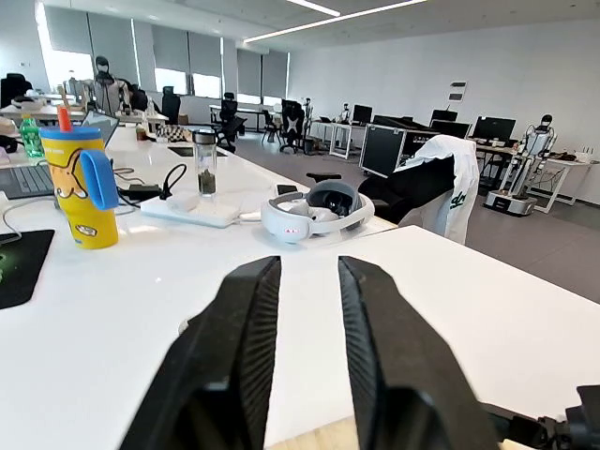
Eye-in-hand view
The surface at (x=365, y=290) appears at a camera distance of 72mm.
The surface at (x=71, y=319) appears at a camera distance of 367mm.
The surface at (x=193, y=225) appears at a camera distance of 667mm.
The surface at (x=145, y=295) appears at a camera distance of 423mm.
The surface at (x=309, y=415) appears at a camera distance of 279mm.
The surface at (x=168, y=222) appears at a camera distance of 665mm.
